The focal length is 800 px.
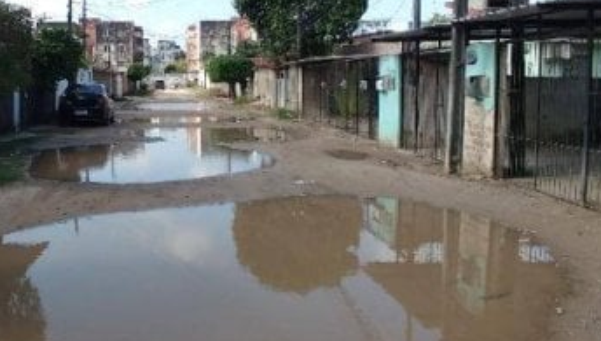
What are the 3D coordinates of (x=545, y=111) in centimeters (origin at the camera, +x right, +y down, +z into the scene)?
(431, -106, 1477)

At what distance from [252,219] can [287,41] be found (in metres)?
26.6

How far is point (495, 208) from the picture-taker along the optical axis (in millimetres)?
11915

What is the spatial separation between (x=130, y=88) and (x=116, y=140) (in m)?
53.7

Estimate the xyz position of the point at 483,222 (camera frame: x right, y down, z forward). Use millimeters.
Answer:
(2400, 691, 11017)

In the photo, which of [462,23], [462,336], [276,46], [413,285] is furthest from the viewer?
[276,46]

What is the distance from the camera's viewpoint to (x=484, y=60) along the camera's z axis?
15.2 meters

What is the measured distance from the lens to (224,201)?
40.5 ft

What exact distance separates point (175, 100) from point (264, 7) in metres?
20.3

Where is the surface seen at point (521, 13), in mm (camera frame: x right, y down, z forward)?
(3225, -2323, 12183)

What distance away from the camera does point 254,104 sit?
46.5m

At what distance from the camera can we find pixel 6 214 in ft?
36.2

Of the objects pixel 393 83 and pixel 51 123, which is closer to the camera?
pixel 393 83

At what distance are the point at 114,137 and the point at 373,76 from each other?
7990 millimetres

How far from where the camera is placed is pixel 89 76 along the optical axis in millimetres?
47052

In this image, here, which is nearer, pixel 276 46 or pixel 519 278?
pixel 519 278

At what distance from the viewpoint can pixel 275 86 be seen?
40130 millimetres

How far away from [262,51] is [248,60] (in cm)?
1332

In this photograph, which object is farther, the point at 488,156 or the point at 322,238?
the point at 488,156

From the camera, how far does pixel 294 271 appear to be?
8.41 m

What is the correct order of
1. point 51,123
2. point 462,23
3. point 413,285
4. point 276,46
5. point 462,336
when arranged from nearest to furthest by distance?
point 462,336 < point 413,285 < point 462,23 < point 51,123 < point 276,46

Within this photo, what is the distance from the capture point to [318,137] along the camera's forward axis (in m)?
23.9

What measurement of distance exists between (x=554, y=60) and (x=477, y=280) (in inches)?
352
